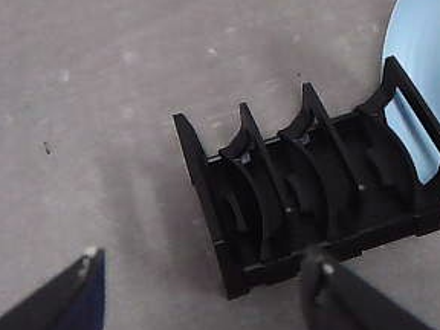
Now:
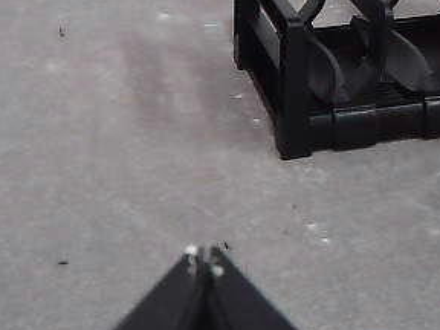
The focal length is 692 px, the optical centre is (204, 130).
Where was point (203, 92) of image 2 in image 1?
[167, 220]
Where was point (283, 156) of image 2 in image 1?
[229, 296]
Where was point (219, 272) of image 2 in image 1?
on the gripper
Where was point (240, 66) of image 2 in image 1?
[194, 182]
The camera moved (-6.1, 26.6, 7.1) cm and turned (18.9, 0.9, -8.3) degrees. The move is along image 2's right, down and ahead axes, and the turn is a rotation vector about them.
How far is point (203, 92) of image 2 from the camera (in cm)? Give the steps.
Match in image 1: (167, 220)
Lens distortion: small
Without the rotation = (167, 220) rotated by (-18.9, -0.9, 8.3) degrees = (120, 463)
Parallax in y = 463 - 92 = 371 px
Pixels from centre = 463 - 130 = 333 px
Depth = (focal length * move down - pixels from centre * move ahead) / parallax = (692 * 26.6 - 333 * 7.1) / 371 = (18407.2 - 2364.3) / 371 = 16042.9 / 371 = 43.2 cm
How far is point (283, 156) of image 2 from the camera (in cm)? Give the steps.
Match in image 1: (229, 296)
Lens distortion: small
Without the rotation = (229, 296) rotated by (-18.9, -0.9, 8.3) degrees = (175, 570)
Parallax in y = 570 - 156 = 414 px
Pixels from centre = 570 - 130 = 440 px
Depth = (focal length * move down - pixels from centre * move ahead) / parallax = (692 * 26.6 - 440 * 7.1) / 414 = (18407.2 - 3124) / 414 = 15283.2 / 414 = 36.9 cm
